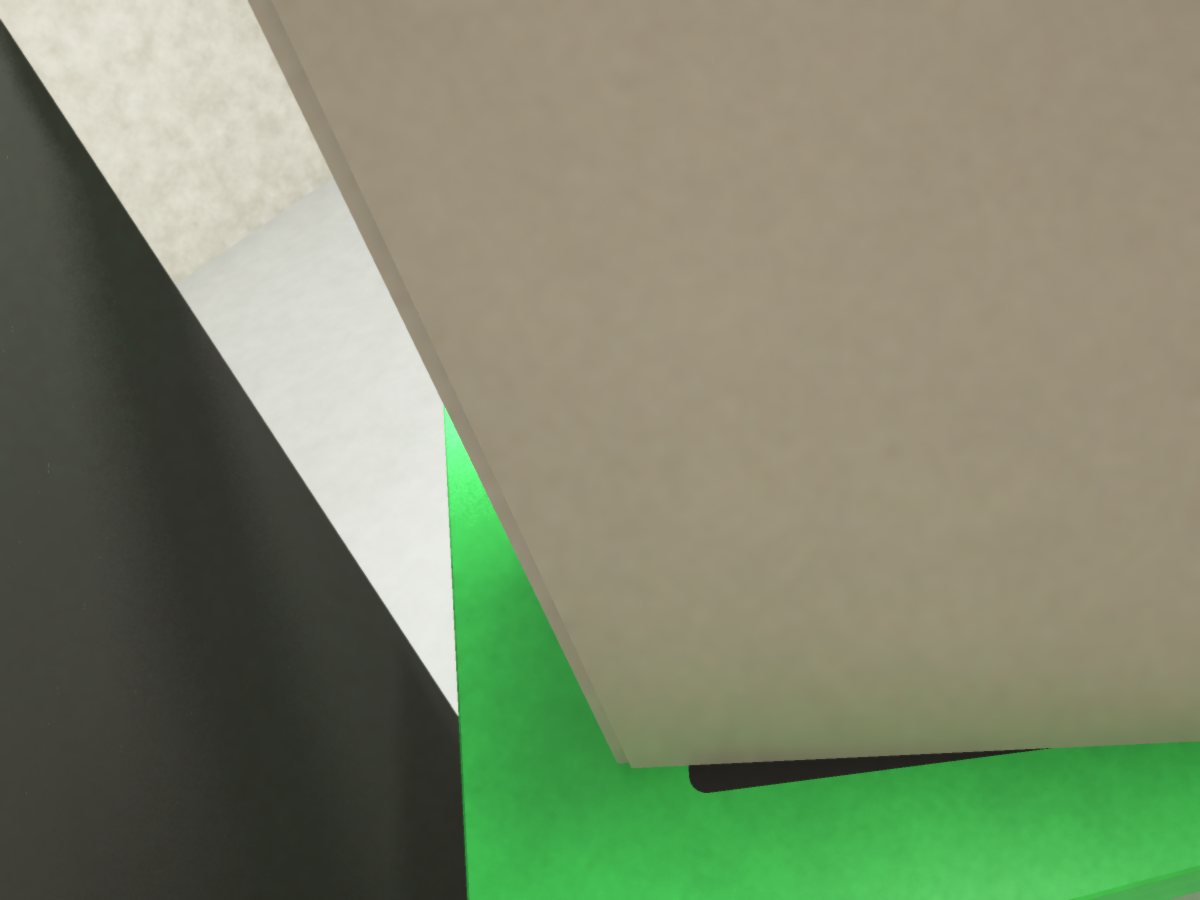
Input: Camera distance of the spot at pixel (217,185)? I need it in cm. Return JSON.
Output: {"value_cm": 321.5}
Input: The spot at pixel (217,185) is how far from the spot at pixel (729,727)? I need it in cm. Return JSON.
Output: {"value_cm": 313.2}
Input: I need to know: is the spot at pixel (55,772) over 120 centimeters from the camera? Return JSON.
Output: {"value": false}
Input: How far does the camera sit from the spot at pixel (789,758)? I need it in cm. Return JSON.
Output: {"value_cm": 57.1}
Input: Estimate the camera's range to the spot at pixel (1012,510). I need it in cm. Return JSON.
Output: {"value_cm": 41.4}
